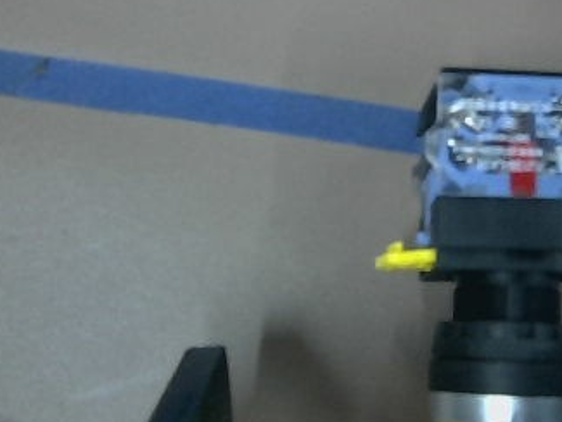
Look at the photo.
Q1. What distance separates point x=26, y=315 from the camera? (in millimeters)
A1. 178 mm

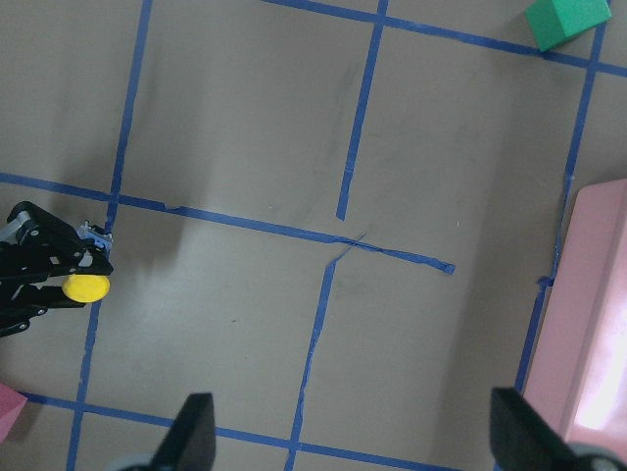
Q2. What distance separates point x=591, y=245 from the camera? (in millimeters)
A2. 449 mm

